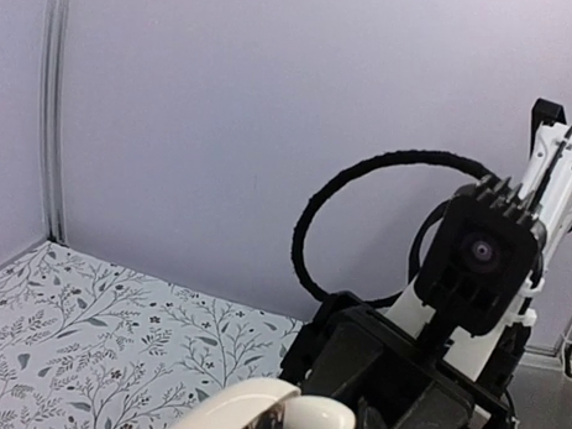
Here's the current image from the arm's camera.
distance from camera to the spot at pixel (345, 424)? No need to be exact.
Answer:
The camera is 8 cm from the spot at pixel (345, 424).
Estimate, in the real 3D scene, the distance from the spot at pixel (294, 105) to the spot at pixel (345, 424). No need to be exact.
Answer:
Best guess: 57 cm.
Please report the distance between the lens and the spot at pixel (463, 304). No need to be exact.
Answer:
Roughly 14 cm from the viewpoint.
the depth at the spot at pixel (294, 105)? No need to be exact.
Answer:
Its depth is about 61 cm.
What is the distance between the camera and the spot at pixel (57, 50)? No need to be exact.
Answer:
It's about 67 cm away.
